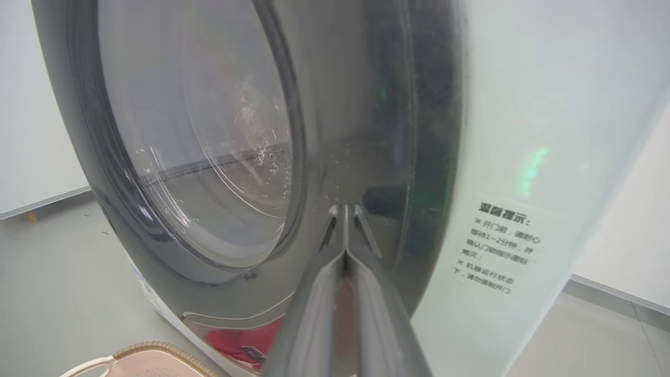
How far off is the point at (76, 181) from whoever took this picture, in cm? Looks like 87.6 centimeters.
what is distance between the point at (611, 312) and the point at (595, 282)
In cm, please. Straight line: 11.3 centimeters.
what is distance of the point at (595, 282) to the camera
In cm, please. It's 66.1 centimeters away.
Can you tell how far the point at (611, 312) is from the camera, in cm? About 67.1 centimeters.
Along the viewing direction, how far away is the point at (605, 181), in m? Roughly 0.105 meters from the viewpoint.
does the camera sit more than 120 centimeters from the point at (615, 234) no
